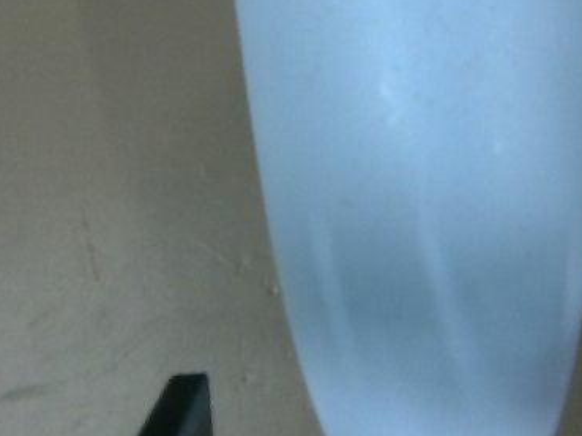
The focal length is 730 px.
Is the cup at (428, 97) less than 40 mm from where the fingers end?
No.
